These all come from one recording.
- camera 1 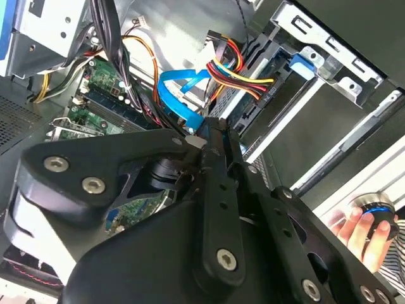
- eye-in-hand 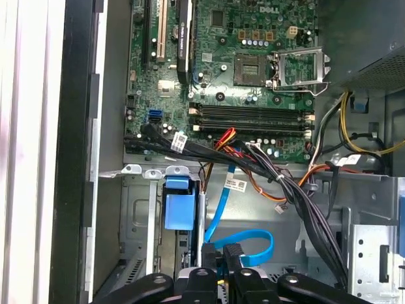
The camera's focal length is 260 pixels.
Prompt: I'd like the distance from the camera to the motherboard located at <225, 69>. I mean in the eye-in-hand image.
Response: around 33.8 cm

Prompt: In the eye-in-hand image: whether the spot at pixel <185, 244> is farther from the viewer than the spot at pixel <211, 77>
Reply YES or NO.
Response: NO

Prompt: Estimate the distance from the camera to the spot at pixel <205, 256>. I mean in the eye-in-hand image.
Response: around 14.8 cm

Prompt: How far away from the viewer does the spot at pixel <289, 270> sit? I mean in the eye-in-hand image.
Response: around 34.3 cm

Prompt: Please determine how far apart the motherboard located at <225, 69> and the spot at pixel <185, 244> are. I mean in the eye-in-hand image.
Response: around 23.1 cm

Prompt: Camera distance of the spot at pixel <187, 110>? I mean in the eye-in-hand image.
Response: around 33.6 cm

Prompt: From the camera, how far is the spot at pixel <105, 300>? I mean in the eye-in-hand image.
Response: around 9.2 cm

